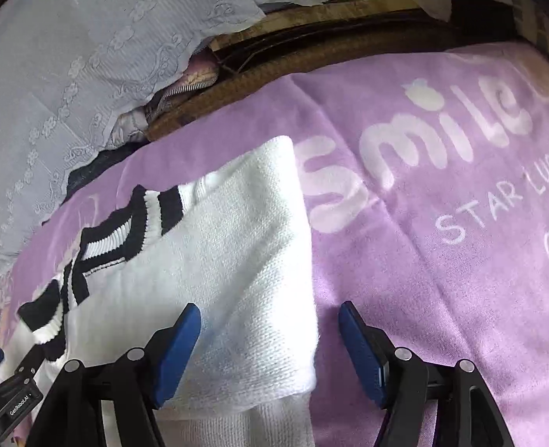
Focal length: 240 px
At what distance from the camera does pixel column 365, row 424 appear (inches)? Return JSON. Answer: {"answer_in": 2.6}
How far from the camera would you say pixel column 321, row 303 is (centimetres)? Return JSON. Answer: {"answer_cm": 10.7}
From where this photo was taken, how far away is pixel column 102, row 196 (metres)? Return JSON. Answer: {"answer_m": 0.264}
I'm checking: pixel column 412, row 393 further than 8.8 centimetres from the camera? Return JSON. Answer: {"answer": false}
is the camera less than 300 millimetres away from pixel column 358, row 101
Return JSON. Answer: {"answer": true}
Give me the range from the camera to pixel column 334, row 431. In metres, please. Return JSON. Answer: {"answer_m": 0.070}
